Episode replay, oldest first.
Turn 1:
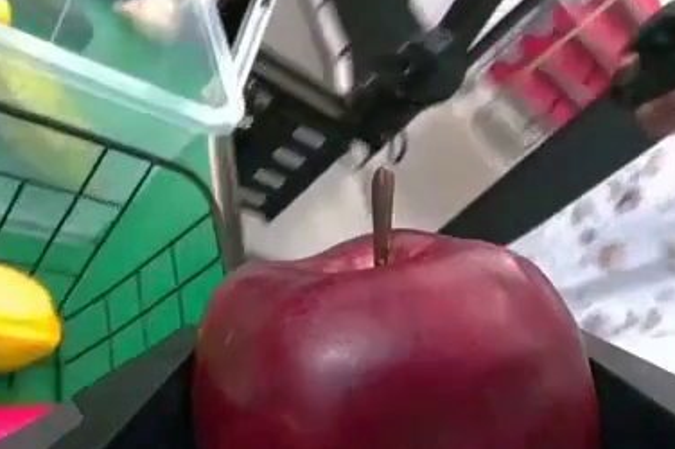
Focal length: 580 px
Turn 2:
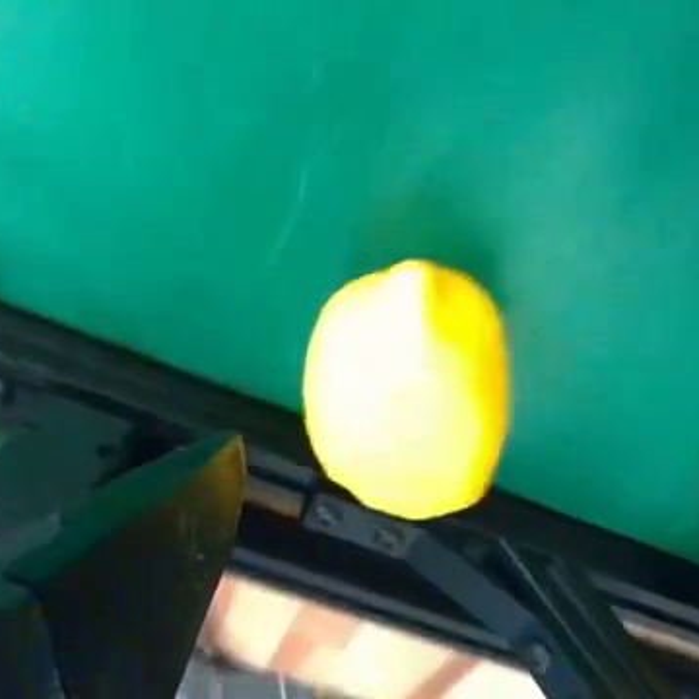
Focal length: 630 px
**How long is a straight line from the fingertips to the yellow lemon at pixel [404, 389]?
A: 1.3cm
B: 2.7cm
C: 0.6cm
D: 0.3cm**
B

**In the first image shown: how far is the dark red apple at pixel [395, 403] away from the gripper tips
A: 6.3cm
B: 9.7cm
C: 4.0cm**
C

